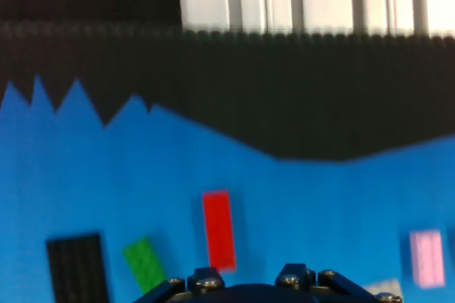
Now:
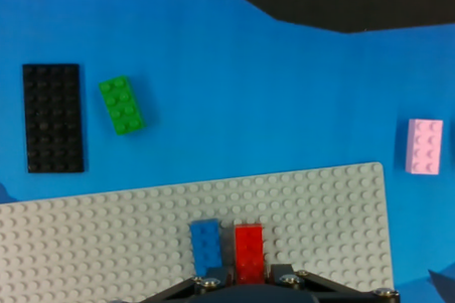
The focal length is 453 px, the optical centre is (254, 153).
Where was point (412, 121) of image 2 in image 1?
[412, 235]
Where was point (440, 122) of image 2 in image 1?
[438, 233]
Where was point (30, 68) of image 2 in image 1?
[53, 244]
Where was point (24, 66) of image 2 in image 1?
[47, 242]
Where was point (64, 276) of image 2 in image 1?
out of view
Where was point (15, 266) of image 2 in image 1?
out of view
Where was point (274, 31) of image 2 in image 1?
[275, 173]
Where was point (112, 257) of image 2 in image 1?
out of view
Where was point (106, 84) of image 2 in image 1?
[128, 249]
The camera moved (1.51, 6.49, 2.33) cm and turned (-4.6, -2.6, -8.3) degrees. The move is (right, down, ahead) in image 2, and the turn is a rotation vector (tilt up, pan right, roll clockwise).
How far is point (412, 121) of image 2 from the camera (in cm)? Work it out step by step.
Match in image 1: (412, 235)
Lens distortion: small
With the camera's turn undone = (412, 235) rotated by (4.6, 2.6, 8.3) degrees = (422, 222)
Shift in y = 222 - 121 = 101 px
Pixels from centre = 222 - 153 = 69 px
Depth = (focal length × move down - pixels from centre × move ahead) / shift = (453 × 6.49 - 69 × 2.33) / 101 = (2939.97 - 160.77) / 101 = 2779.2 / 101 = 27.5 cm
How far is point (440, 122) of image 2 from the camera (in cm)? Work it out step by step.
Match in image 1: (438, 233)
Lens distortion: small
With the camera's turn undone = (438, 233) rotated by (4.6, 2.6, 8.3) degrees = (449, 224)
Shift in y = 224 - 122 = 102 px
Pixels from centre = 224 - 153 = 71 px
Depth = (focal length × move down - pixels from centre × move ahead) / shift = (453 × 6.49 - 71 × 2.33) / 102 = (2939.97 - 165.43) / 102 = 2774.54 / 102 = 27.2 cm
